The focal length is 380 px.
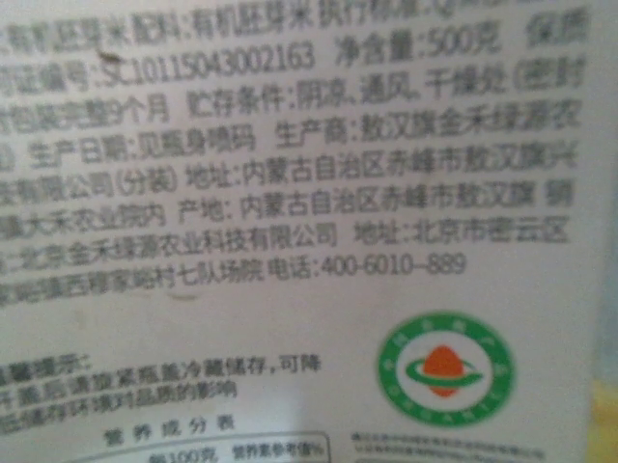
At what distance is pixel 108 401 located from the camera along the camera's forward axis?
0.179 ft

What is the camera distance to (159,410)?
0.181 ft

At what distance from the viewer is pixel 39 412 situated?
0.054m

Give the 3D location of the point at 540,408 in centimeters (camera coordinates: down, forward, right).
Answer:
(2.6, 5.4, 3.3)

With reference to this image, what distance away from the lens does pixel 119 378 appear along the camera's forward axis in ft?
0.178

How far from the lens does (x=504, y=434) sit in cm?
5.5

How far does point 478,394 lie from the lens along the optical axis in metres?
0.054

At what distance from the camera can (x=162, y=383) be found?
0.055 metres

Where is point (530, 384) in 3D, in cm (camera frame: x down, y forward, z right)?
(2.2, 5.3, 3.1)

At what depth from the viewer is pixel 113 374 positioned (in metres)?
0.054

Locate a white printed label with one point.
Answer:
[289, 241]
